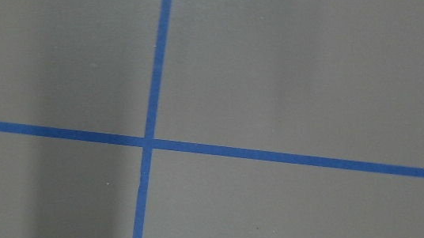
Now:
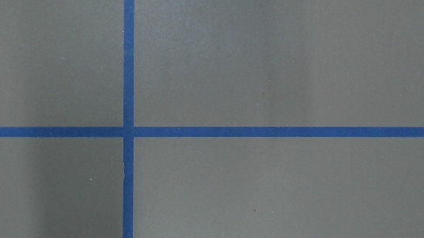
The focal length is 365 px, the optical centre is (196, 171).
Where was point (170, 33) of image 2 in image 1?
[198, 53]
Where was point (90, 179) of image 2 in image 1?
[107, 183]
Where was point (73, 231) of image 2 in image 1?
[87, 230]
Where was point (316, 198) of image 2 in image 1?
[315, 223]
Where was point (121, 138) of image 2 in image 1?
[140, 148]
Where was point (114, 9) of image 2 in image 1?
[147, 23]
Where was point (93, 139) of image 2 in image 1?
[114, 146]
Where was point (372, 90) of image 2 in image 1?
[380, 129]
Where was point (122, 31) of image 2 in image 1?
[152, 45]
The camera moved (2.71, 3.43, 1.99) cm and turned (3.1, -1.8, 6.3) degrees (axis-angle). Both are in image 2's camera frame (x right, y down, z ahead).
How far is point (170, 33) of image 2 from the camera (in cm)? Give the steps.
In image 1: (198, 53)
Lens distortion: small
With the camera's turn undone = (198, 53) rotated by (-3.1, 1.8, -6.3) degrees = (198, 74)
Disparity in y = 74 - 33 = 41 px
Pixels from centre = 74 - 171 = -97 px
Depth = (focal length * move down - pixels from centre * move ahead) / disparity = (365 * 3.43 - (-97) * 1.99) / 41 = (1251.95 - (-193.03)) / 41 = 1444.98 / 41 = 35.2 cm
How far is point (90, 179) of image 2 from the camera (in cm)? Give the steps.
In image 1: (107, 183)
Lens distortion: small
With the camera's turn undone = (107, 183) rotated by (-3.1, 1.8, -6.3) degrees = (122, 212)
Disparity in y = 212 - 179 = 33 px
Pixels from centre = 212 - 171 = 41 px
Depth = (focal length * move down - pixels from centre * move ahead) / disparity = (365 * 3.43 - 41 * 1.99) / 33 = (1251.95 - 81.59) / 33 = 1170.36 / 33 = 35.5 cm
